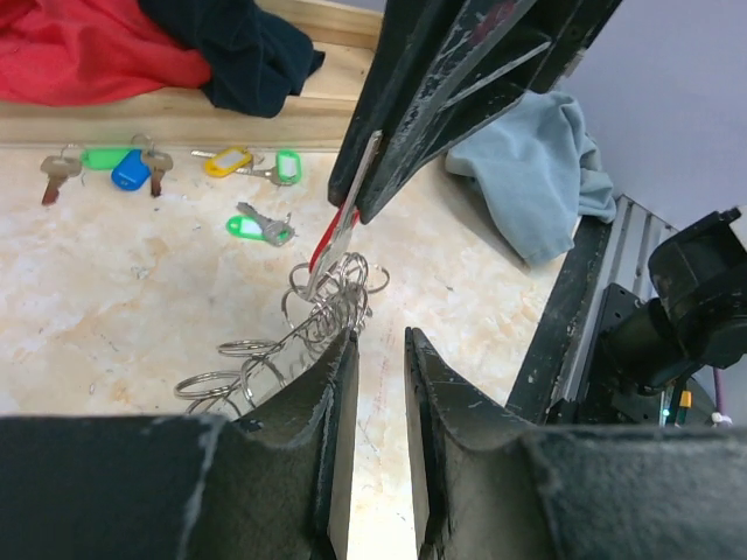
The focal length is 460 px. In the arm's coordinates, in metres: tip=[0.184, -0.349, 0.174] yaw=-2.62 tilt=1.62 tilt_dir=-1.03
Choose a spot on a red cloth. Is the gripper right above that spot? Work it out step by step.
Red cloth: pixel (68, 51)
Where the gripper would land: (296, 495)
Offset right in the image ≈ -0.209 m
Offset up in the image ≈ 0.235 m
Image right, in the arm's axes = (cos(yaw), sin(yaw)) = (cos(-2.62), sin(-2.62)) = (-0.867, -0.498)
Image up, in the arm's axes = (-sin(yaw), cos(yaw)) = (0.498, -0.867)
Move = offset right × image right + offset up × image up = -0.209 × (-0.867, -0.498) + 0.235 × (0.498, -0.867) = (0.298, -0.100) m
Target = tip + move = (0.184, -0.349) + (0.298, -0.100) = (0.482, -0.449) m
Distance to move = √(0.298² + (-0.100)²) = 0.314 m
Lined up (within 0.02 m)? 0.314 ≥ 0.02, so no
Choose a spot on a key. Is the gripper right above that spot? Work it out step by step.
Key: pixel (61, 168)
Where the gripper would land: (296, 495)
Offset right in the image ≈ -0.211 m
Offset up in the image ≈ 0.203 m
Image right, in the arm's axes = (cos(yaw), sin(yaw)) = (cos(-2.62), sin(-2.62)) = (-0.867, -0.498)
Image up, in the arm's axes = (-sin(yaw), cos(yaw)) = (0.498, -0.867)
Move = offset right × image right + offset up × image up = -0.211 × (-0.867, -0.498) + 0.203 × (0.498, -0.867) = (0.284, -0.071) m
Target = tip + move = (0.184, -0.349) + (0.284, -0.071) = (0.468, -0.420) m
Distance to move = √(0.284² + (-0.071)²) = 0.293 m
Lined up (within 0.02 m)? 0.293 ≥ 0.02, so no
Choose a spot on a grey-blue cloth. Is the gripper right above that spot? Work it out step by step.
Grey-blue cloth: pixel (532, 162)
Where the gripper would land: (296, 495)
Offset right in the image ≈ 0.191 m
Offset up in the image ≈ 0.330 m
Image right, in the arm's axes = (cos(yaw), sin(yaw)) = (cos(-2.62), sin(-2.62)) = (-0.867, -0.498)
Image up, in the arm's axes = (-sin(yaw), cos(yaw)) = (0.498, -0.867)
Move = offset right × image right + offset up × image up = 0.191 × (-0.867, -0.498) + 0.330 × (0.498, -0.867) = (-0.001, -0.381) m
Target = tip + move = (0.184, -0.349) + (-0.001, -0.381) = (0.183, -0.730) m
Distance to move = √((-0.001)² + (-0.381)²) = 0.381 m
Lined up (within 0.02 m)? 0.381 ≥ 0.02, so no
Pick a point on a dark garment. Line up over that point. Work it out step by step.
Dark garment: pixel (260, 58)
Where the gripper would land: (296, 495)
Offset right in the image ≈ -0.083 m
Offset up in the image ≈ 0.245 m
Image right, in the arm's axes = (cos(yaw), sin(yaw)) = (cos(-2.62), sin(-2.62)) = (-0.867, -0.498)
Image up, in the arm's axes = (-sin(yaw), cos(yaw)) = (0.498, -0.867)
Move = offset right × image right + offset up × image up = -0.083 × (-0.867, -0.498) + 0.245 × (0.498, -0.867) = (0.194, -0.171) m
Target = tip + move = (0.184, -0.349) + (0.194, -0.171) = (0.378, -0.520) m
Distance to move = √(0.194² + (-0.171)²) = 0.259 m
Already lined up (within 0.02 m)? 0.259 ≥ 0.02, so no
